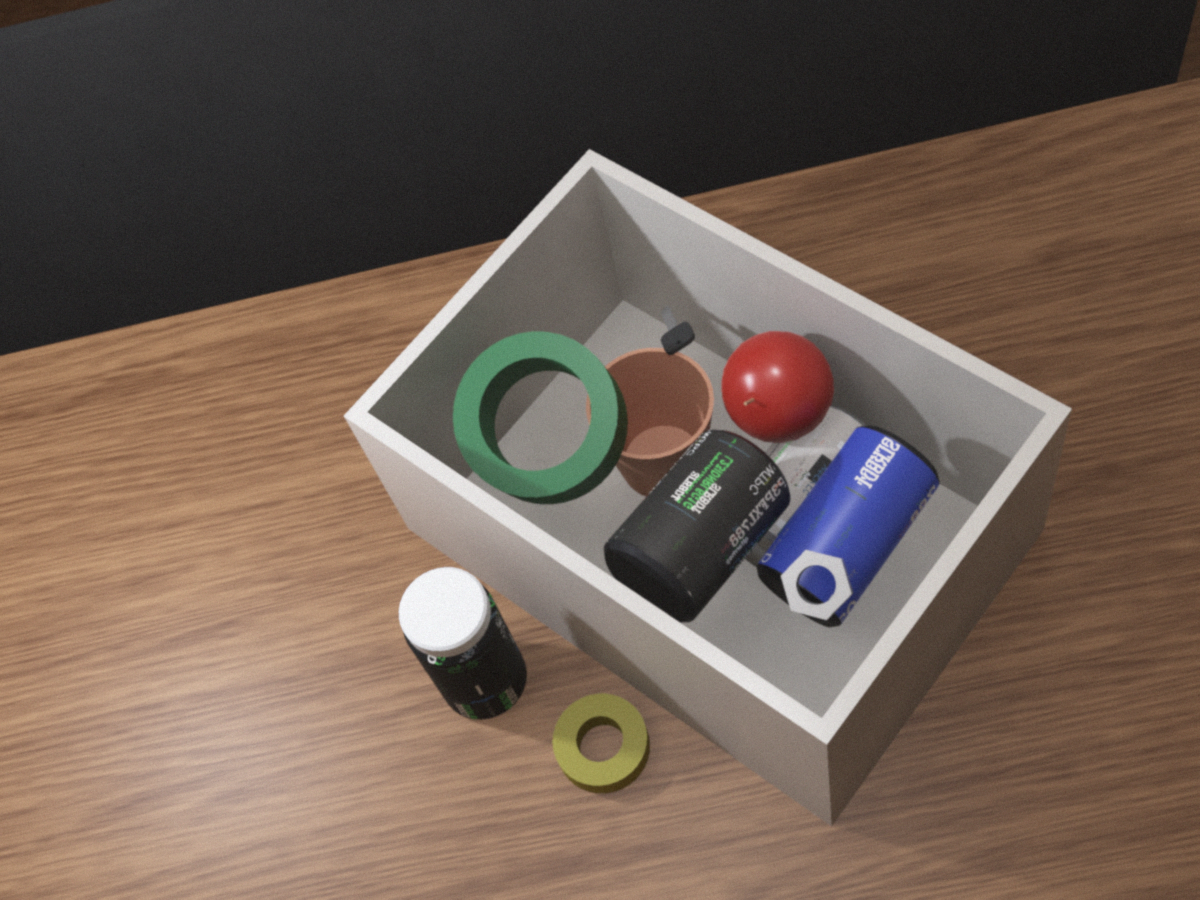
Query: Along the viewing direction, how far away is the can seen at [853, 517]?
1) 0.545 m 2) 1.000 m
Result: 2)
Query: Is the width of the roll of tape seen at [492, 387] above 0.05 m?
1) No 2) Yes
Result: 2)
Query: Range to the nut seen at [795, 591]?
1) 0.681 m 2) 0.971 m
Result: 2)
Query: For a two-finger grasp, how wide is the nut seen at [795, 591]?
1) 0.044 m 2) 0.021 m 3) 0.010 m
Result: 1)
